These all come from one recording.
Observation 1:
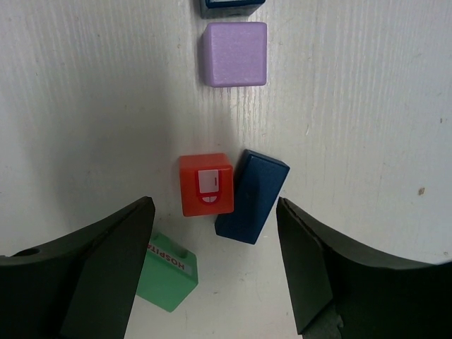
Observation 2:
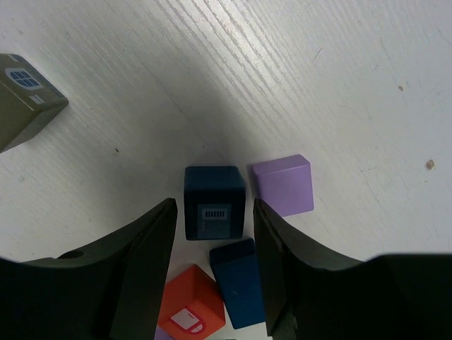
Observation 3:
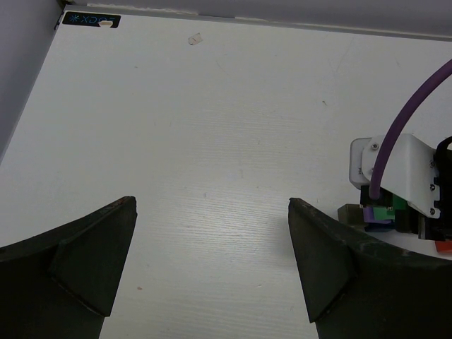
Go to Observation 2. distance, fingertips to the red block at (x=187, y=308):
61mm
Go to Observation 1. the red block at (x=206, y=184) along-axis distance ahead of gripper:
12mm
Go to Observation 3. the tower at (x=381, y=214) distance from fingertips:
282mm
